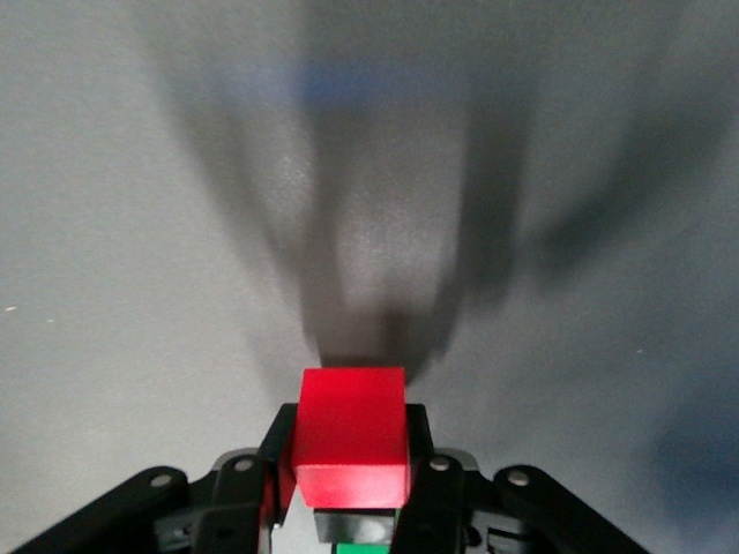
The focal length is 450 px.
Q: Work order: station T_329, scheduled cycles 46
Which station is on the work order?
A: The work order lists station T_329.
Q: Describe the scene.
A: A black two-fingered gripper holds a red block at the bottom of the view, with a bit of green visible below it. Behind it is a plain grey surface with several soft, dark shadows. There are also faint bluish patches near the top and on the right.
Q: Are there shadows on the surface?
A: Yes, dark shadows spread across the grey surface.
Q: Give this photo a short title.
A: Gripper Holding a Red Block
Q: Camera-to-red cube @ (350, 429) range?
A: 13.7 cm
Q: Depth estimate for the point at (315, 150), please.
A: 11.9 cm
